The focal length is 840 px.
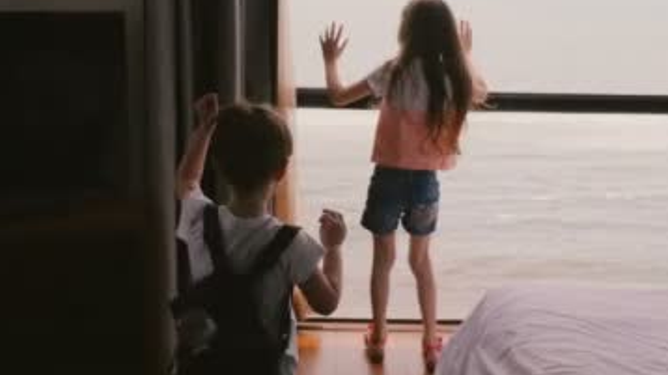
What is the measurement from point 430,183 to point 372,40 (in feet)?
26.7

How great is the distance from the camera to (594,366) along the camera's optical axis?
1486 millimetres

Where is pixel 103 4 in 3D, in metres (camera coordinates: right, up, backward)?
(-0.79, 0.63, -2.89)

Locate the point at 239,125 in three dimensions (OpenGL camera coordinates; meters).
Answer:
(-0.17, 0.11, -1.54)

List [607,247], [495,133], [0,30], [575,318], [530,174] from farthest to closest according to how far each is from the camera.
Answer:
[495,133]
[530,174]
[607,247]
[0,30]
[575,318]

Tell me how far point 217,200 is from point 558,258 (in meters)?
3.17

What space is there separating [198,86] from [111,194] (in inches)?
18.0

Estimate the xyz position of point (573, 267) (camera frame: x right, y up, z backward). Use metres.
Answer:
(1.50, -0.50, -5.22)

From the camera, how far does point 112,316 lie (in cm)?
279

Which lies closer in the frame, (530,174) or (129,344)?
(129,344)

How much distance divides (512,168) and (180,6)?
5.51 meters

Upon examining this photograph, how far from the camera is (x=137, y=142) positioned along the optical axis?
2.95 m

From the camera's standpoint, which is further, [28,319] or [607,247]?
[607,247]

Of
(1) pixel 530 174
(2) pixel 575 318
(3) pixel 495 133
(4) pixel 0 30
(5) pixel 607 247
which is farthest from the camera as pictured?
(3) pixel 495 133

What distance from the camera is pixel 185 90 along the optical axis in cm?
277

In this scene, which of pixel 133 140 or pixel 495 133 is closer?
pixel 133 140

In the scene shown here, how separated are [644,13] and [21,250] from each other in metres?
13.7

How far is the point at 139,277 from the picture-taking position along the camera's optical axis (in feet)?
9.12

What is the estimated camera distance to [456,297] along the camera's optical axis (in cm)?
451

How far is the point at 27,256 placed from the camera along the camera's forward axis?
2.66 m

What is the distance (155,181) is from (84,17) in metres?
0.57

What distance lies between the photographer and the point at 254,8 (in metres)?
2.84

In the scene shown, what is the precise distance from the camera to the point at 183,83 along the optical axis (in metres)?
2.76
